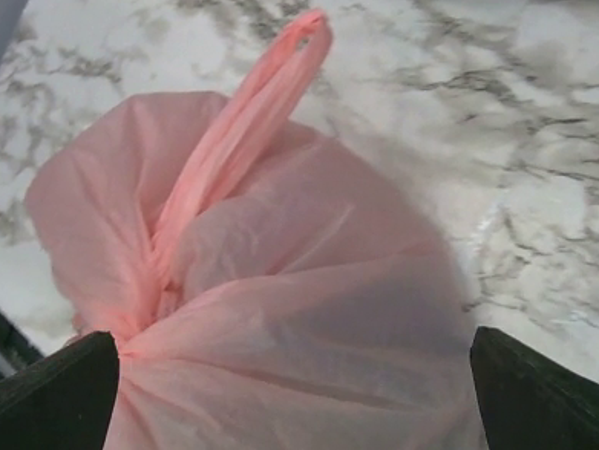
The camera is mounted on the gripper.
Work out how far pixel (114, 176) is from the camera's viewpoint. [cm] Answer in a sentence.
That's 27.9 cm.
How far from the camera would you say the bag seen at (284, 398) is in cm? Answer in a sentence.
Its depth is about 22.7 cm.
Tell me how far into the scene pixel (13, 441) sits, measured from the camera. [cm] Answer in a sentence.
It's 9.6 cm away.
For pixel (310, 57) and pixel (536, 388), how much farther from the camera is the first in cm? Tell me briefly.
18.4 cm.
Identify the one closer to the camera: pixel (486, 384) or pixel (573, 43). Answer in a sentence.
Pixel (486, 384) sits closer.
